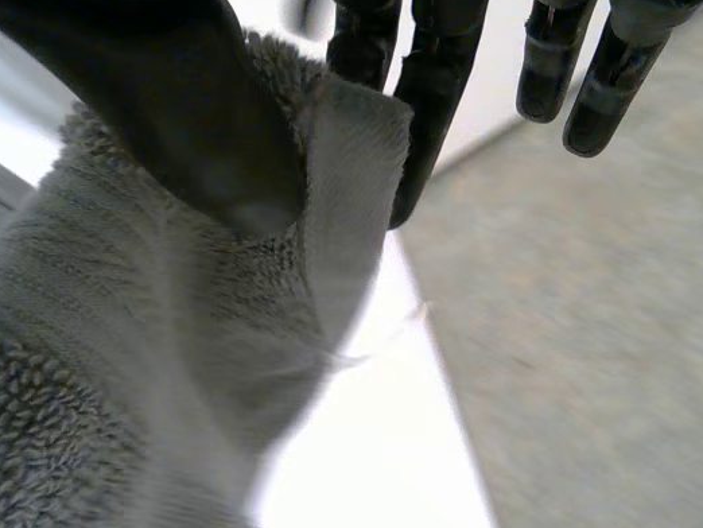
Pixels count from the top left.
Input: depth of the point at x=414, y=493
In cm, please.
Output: 46.0
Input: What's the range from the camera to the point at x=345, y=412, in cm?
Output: 43.5
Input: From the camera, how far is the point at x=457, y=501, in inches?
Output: 20.4
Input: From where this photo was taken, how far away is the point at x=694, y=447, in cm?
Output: 49.6
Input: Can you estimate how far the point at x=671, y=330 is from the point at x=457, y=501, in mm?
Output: 295
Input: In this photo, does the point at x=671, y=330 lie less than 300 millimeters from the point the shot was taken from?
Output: No
